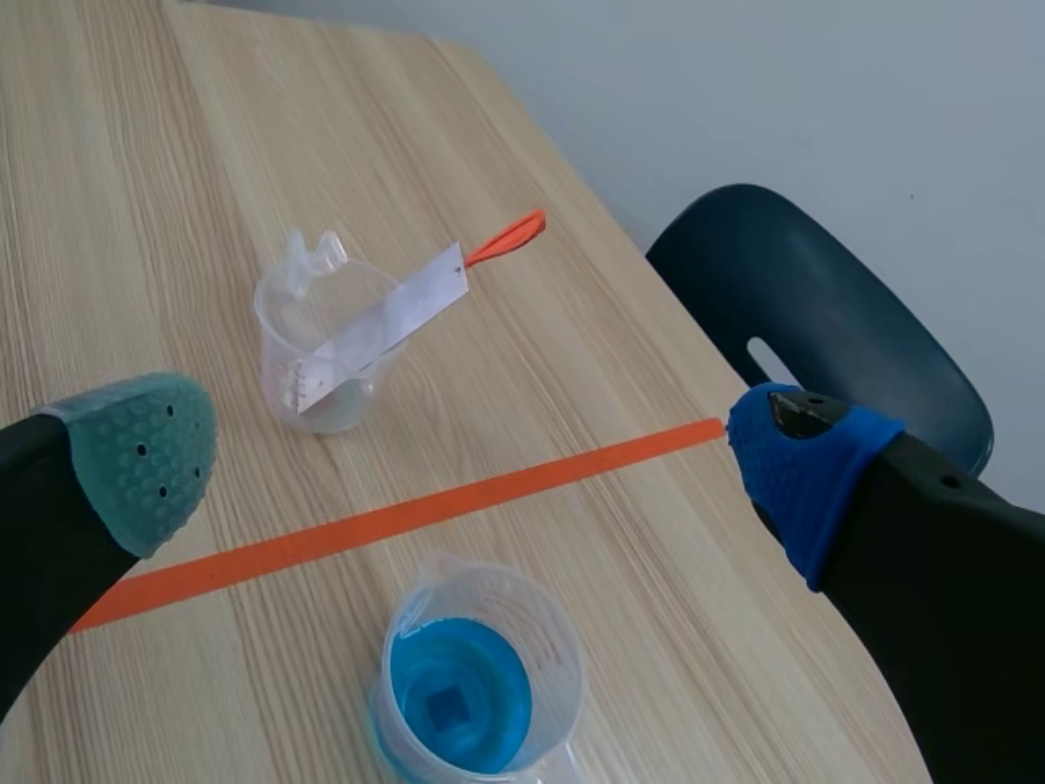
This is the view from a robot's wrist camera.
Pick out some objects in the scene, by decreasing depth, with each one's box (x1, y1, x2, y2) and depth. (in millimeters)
1. dark blue chair: [647, 185, 993, 475], 763 mm
2. clear plastic measuring cup: [255, 232, 405, 434], 410 mm
3. white paper strip: [296, 243, 469, 413], 386 mm
4. clear plastic measuring cup: [369, 554, 586, 784], 340 mm
5. orange tape strip: [73, 420, 725, 632], 325 mm

